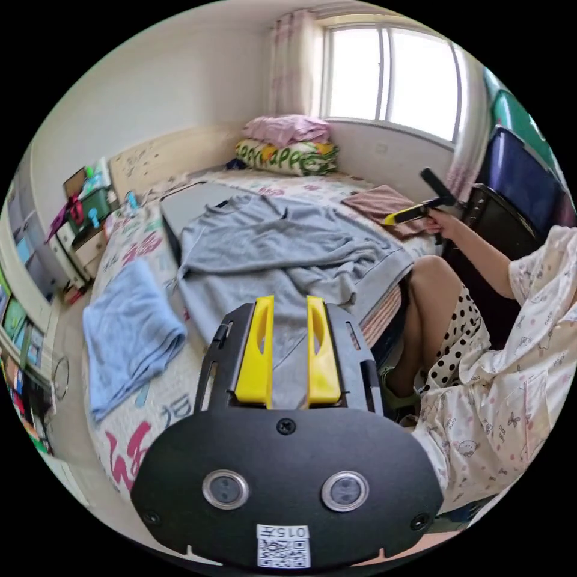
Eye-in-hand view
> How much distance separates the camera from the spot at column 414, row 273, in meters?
0.501
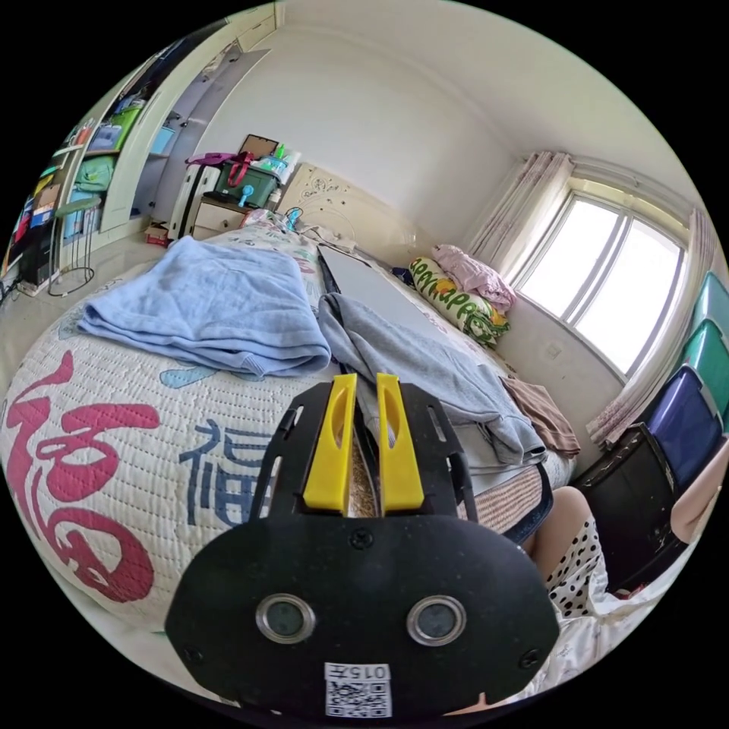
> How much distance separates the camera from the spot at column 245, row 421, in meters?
0.200
